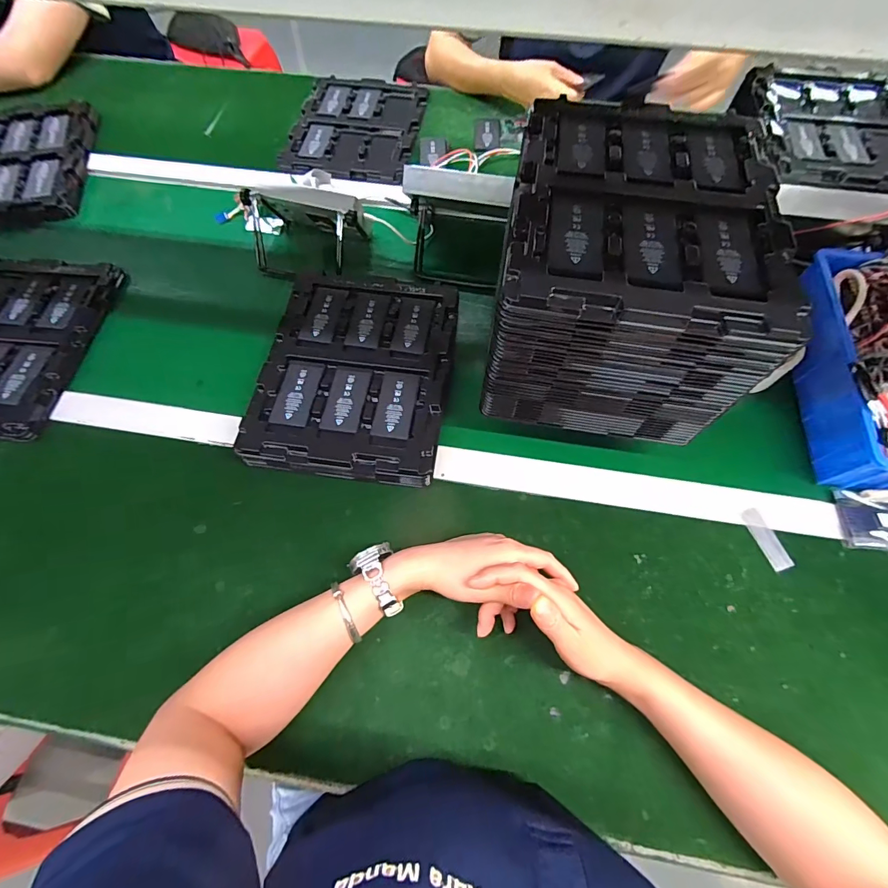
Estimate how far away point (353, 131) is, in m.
0.752
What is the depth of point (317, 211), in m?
0.551
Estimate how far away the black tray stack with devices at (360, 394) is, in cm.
52.0
